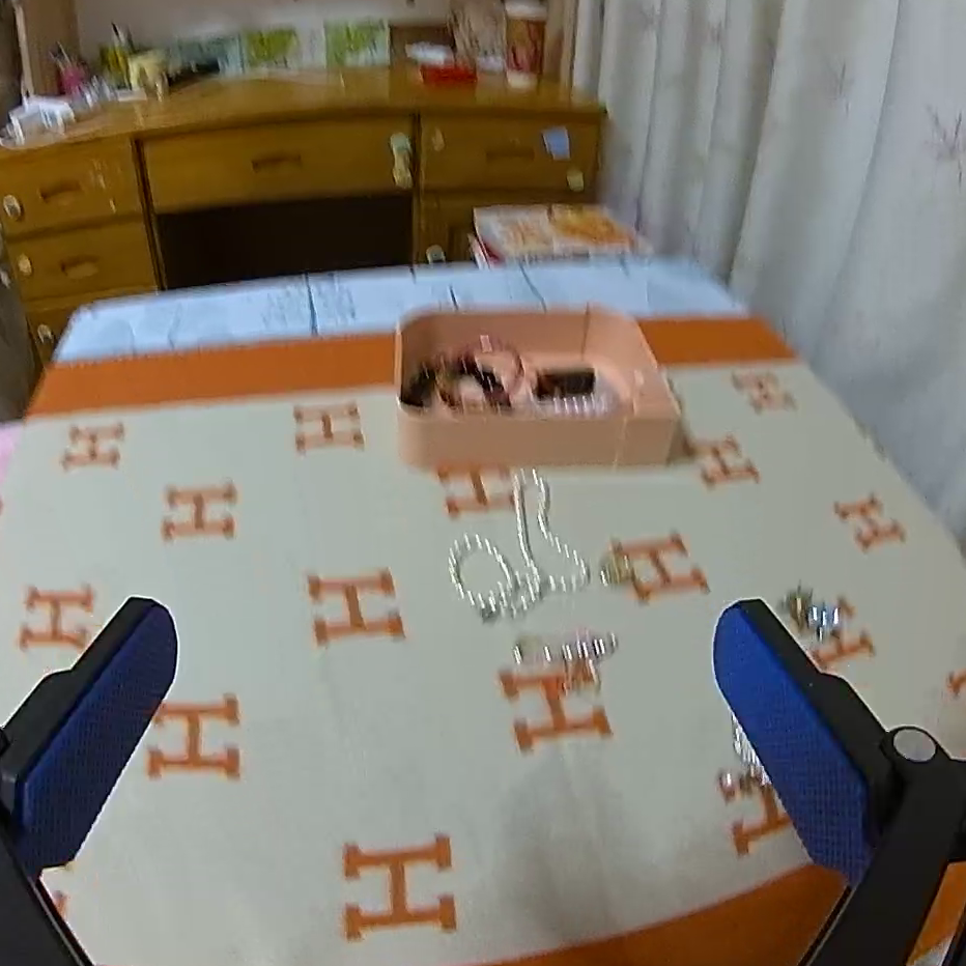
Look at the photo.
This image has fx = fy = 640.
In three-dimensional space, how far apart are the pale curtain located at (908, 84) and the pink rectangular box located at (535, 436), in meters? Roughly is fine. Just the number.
0.46
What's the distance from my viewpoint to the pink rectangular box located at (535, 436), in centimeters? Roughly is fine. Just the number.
39
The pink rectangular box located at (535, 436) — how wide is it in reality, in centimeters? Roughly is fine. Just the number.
18
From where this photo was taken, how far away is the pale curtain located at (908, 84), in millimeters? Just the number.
379
